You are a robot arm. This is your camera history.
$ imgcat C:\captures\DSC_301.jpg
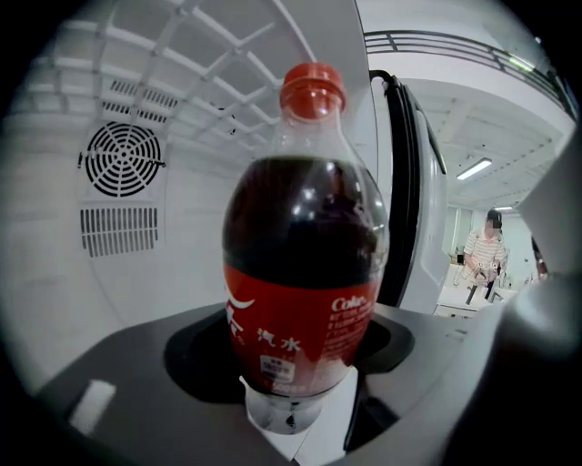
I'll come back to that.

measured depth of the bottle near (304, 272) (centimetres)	4.8
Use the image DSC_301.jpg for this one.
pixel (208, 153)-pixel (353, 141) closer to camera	pixel (353, 141)
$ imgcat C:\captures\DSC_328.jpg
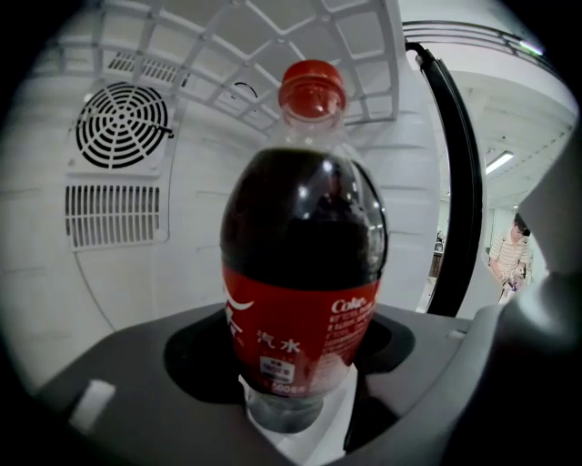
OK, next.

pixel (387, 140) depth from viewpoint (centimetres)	10.0
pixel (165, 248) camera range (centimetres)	10.2
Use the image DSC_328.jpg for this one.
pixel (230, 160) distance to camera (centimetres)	14.4
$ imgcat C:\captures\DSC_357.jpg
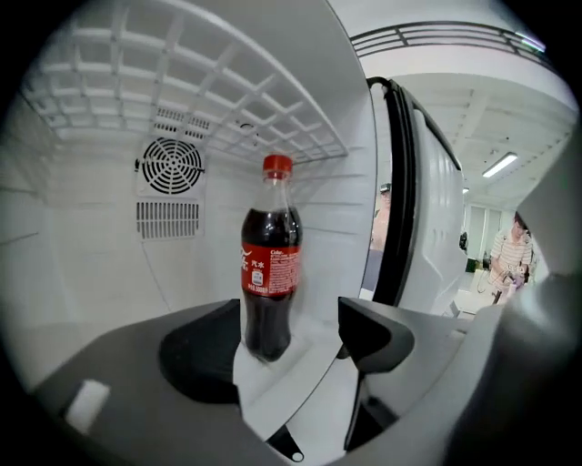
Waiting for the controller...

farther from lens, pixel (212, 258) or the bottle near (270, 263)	pixel (212, 258)
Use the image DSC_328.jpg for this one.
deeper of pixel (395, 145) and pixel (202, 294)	pixel (202, 294)
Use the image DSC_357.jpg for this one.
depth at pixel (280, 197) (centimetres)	12.5
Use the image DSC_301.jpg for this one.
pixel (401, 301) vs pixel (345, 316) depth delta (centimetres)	9.8
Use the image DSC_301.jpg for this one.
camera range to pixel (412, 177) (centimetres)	12.4
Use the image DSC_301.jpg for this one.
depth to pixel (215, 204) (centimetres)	19.1
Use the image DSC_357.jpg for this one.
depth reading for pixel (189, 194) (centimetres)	16.8
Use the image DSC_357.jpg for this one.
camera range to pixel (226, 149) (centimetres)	18.8
